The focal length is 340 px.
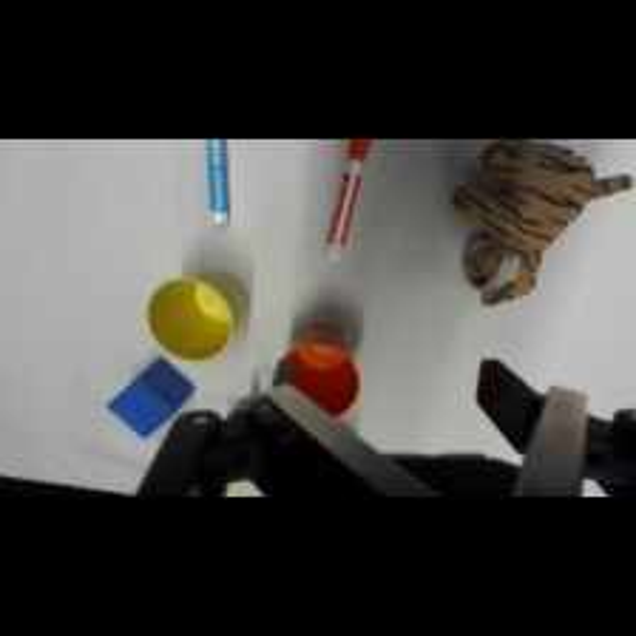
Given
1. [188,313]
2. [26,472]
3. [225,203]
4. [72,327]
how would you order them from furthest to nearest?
1. [26,472]
2. [72,327]
3. [188,313]
4. [225,203]

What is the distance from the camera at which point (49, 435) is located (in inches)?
18.37

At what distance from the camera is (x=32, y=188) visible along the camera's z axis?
361 millimetres

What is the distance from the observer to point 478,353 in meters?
0.376

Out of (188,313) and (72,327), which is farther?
(72,327)

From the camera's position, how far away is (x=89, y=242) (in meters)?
0.374

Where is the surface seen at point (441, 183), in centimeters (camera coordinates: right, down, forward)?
(11.6, -13.2, 32.5)

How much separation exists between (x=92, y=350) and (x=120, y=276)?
10.7 centimetres

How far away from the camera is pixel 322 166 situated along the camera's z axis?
12.95 inches

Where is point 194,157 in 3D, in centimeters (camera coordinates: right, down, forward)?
(-12.2, -16.2, 33.7)

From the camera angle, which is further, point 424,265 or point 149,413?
point 149,413

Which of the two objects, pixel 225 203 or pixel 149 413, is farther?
pixel 149 413

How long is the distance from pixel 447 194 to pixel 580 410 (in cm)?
27.8

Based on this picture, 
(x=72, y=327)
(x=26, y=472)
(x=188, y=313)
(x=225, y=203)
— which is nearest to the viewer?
(x=225, y=203)

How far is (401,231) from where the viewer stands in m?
0.342

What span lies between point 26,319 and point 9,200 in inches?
5.37

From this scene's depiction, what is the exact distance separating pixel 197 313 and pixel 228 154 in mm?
166

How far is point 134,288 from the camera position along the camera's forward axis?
1.267 feet

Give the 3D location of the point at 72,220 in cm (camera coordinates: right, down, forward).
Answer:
(-26.4, -11.0, 36.8)

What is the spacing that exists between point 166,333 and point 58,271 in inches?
6.76

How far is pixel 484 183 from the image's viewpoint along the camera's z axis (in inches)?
12.66

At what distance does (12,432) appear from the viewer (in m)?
0.470

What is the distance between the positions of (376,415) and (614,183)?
12.09 inches
